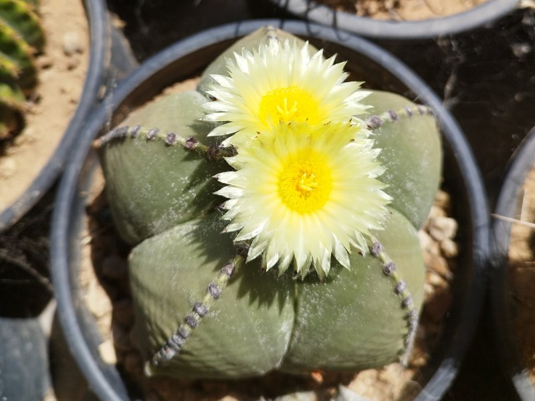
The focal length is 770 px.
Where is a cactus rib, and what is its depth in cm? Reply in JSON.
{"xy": [166, 140], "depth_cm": 25.5}
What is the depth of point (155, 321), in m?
0.256
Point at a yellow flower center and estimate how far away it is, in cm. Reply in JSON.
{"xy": [305, 182], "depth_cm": 22.7}
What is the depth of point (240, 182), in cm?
22.2
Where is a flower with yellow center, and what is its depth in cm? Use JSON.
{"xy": [305, 195], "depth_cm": 22.9}
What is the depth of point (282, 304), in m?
0.252
